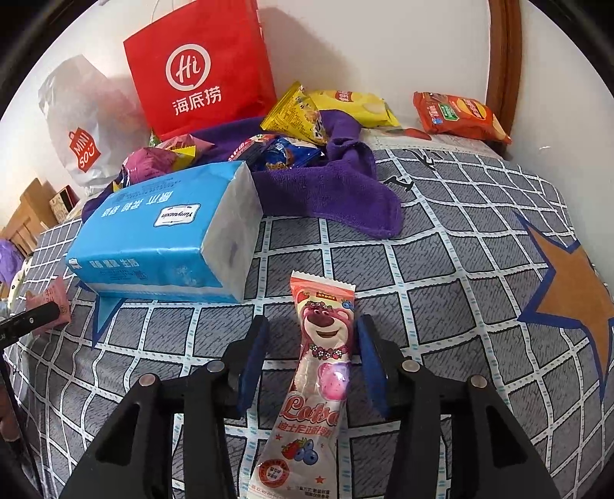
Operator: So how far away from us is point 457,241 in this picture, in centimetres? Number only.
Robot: 15.0
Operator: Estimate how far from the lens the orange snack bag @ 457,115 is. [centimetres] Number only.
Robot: 29.5
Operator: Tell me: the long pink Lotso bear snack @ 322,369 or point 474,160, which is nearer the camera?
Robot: long pink Lotso bear snack @ 322,369
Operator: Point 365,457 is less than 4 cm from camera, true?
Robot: No.
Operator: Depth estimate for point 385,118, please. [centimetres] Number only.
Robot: 30.3
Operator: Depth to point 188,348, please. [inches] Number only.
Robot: 4.8
